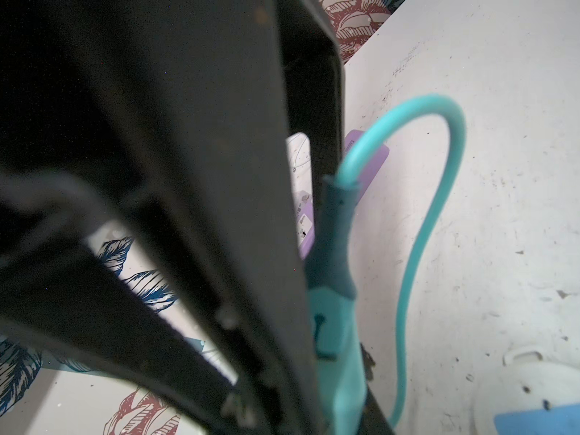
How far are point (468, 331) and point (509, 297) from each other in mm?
28

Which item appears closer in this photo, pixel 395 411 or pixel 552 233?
pixel 552 233

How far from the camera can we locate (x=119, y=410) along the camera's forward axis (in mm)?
469

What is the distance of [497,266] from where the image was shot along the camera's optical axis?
140mm

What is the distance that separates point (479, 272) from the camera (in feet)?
0.481

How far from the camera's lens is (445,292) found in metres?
0.159

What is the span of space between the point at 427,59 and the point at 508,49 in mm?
90

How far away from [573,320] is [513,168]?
0.087 metres

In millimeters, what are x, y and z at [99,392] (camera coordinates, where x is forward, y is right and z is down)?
(462, -346, 298)

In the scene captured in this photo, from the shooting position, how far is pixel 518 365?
11.7 cm

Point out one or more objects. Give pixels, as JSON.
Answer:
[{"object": "cable", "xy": [455, 150]}, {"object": "plug", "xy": [335, 339]}]

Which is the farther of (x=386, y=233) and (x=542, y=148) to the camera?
(x=386, y=233)

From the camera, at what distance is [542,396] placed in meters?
0.108

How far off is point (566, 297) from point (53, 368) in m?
0.666

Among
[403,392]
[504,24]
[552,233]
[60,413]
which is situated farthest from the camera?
[60,413]

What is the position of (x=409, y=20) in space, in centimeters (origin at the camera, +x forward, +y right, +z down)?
(32.9, 16.6, -25.7)

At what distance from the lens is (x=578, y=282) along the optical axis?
11.1 cm

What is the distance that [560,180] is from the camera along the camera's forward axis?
13.0 cm
